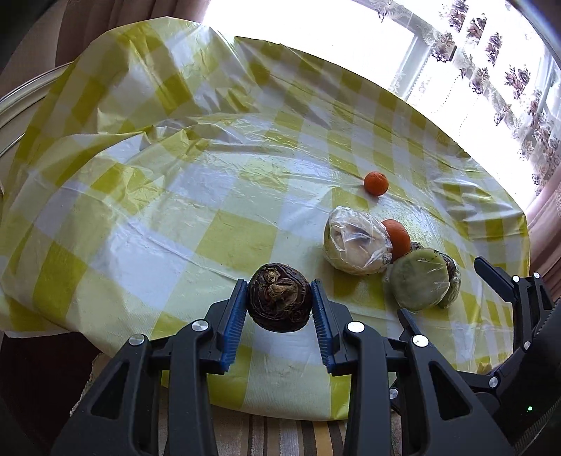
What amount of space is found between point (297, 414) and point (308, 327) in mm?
63

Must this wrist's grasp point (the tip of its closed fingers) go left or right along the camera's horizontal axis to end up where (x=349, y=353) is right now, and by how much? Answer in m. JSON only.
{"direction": "right", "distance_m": 0.024}

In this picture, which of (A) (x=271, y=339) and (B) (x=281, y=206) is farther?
(B) (x=281, y=206)

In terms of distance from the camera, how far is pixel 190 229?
162mm

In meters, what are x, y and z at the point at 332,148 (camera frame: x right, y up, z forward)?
(0.096, 0.158, 0.380)

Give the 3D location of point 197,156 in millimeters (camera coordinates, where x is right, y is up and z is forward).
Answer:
(-100, 91, 233)

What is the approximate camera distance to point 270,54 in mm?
404

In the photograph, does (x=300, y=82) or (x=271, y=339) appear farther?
(x=300, y=82)

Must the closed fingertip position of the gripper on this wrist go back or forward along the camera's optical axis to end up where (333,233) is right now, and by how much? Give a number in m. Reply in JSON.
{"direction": "forward", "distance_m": 0.041}

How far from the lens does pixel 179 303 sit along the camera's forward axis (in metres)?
0.112

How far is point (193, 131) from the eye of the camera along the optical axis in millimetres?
249

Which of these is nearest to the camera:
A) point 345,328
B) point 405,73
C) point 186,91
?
point 345,328

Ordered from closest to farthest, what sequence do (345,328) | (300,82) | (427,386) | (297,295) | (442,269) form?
(427,386) → (345,328) → (297,295) → (442,269) → (300,82)

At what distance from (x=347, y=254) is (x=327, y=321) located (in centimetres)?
9.1

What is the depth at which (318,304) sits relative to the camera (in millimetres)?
91

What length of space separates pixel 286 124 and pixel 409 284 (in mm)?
358

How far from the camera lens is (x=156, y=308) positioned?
0.101 meters

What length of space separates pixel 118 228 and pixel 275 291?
114 mm

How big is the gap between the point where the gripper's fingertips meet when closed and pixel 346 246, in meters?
0.067

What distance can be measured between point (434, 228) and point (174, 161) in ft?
1.365

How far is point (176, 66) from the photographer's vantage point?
0.223 metres

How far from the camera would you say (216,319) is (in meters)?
0.081

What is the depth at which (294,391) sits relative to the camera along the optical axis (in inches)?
4.06

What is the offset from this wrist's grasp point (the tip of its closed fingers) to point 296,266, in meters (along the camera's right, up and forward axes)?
(0.012, 0.007, 0.045)

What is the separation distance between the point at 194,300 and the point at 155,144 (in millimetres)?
189

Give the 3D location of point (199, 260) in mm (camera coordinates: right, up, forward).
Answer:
(-59, -19, 146)

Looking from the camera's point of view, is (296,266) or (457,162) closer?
(296,266)
